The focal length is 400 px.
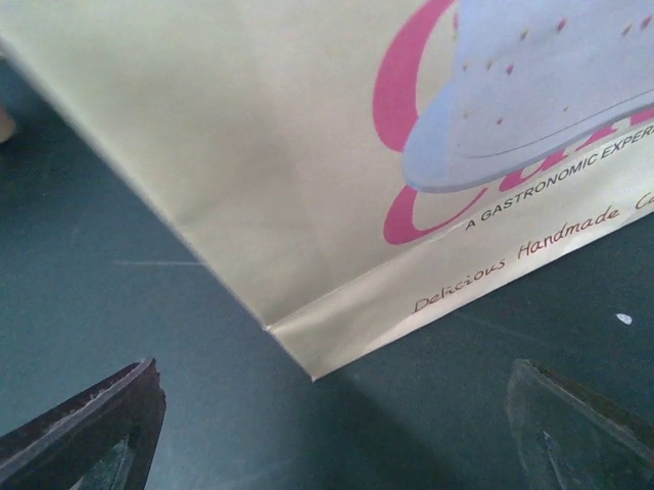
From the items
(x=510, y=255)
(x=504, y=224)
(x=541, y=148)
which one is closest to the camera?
(x=541, y=148)

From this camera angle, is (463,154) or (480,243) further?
(480,243)

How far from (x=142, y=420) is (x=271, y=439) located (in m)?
0.07

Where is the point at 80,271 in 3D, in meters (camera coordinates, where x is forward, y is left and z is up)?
(0.188, 0.115, -0.012)

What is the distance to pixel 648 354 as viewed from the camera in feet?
0.44

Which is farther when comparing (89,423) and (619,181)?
(619,181)

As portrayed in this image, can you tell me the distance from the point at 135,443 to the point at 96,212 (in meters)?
0.15

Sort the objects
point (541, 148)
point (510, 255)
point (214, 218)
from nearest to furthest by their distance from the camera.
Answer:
point (214, 218), point (541, 148), point (510, 255)

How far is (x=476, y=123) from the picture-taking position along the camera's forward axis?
0.07 m

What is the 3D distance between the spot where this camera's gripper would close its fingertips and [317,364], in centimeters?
4.4

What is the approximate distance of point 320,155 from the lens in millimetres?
61

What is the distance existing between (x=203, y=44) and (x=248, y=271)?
43mm

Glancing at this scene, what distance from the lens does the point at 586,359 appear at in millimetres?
137

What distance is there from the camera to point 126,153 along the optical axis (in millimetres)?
46

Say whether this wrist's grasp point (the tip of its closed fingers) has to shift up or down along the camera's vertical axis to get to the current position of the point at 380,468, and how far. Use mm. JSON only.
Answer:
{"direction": "down", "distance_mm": 40}

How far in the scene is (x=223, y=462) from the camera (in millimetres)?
139

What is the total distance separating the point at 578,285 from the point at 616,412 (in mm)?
99

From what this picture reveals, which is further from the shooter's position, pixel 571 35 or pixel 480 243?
pixel 480 243

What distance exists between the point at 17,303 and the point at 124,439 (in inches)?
5.70

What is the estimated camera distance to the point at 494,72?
6.2 cm

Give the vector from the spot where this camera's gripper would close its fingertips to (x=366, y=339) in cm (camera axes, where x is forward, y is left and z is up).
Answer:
(4.4, -1.2, 0.1)

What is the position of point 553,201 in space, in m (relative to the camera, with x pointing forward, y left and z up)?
(0.116, -0.067, 0.013)

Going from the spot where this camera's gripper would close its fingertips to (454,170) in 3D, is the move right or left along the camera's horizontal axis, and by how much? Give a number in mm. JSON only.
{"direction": "right", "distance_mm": 23}

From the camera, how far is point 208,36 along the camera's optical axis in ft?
0.13

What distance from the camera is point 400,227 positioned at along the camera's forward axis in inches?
3.49

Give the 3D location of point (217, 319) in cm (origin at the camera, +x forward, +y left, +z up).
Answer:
(16.6, 4.4, -3.0)

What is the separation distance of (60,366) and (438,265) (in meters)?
0.16
